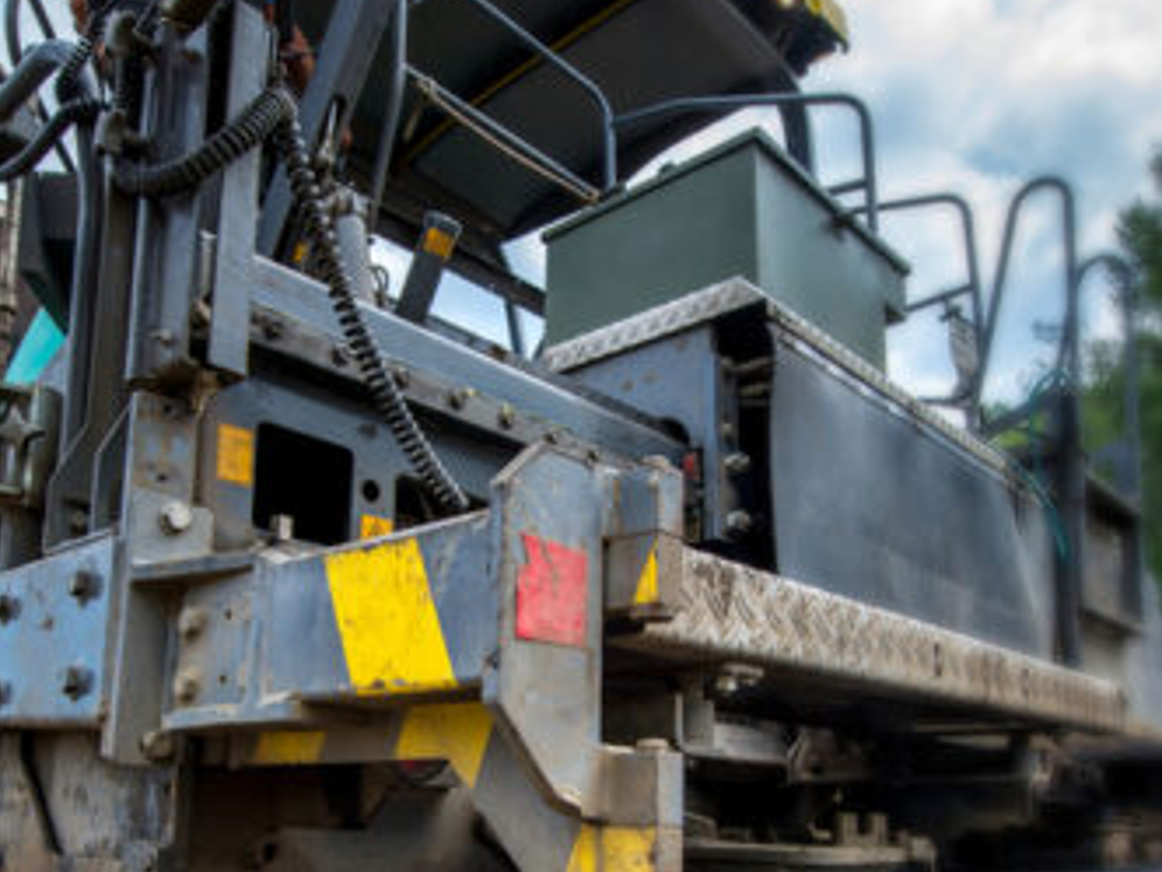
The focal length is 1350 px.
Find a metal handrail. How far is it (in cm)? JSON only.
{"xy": [782, 103], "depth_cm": 363.8}
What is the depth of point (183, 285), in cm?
209.8
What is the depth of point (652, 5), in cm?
364.1
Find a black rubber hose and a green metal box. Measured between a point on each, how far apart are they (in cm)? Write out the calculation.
Black rubber hose: pixel (358, 323), depth ≈ 209.8 cm
Green metal box: pixel (719, 246), depth ≈ 307.2 cm
Offset across the image ≈ 78.3 cm
Depth offset = 307.2 − 209.8 = 97.4 cm
Total distance = √(offset across the image² + depth offset²) = √(78.3² + 97.4²) = 125.0 cm
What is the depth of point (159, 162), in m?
2.230
